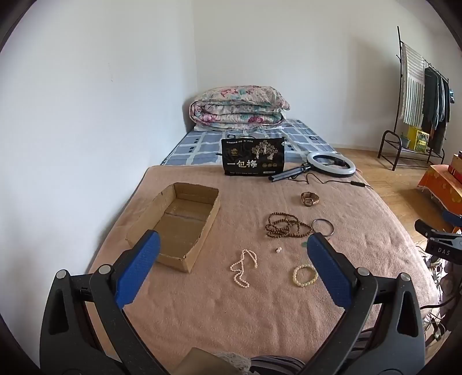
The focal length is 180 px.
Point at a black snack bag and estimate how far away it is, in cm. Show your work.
Position in the image: (246, 156)
Edge pixels: (222, 157), (284, 156)
Span in pixels = √((284 − 222)² + (157 − 156)²) = 62 px
Real span ≈ 23.6 cm
Depth = focal length × real span ÷ span in pixels = 180 × 23.6 ÷ 62 = 68.5 cm
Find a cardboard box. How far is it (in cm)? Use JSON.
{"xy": [183, 211], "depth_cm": 52.4}
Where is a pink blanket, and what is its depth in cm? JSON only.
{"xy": [177, 311], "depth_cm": 27.3}
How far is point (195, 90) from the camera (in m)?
1.50
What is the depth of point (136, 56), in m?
0.53
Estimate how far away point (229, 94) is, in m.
1.17
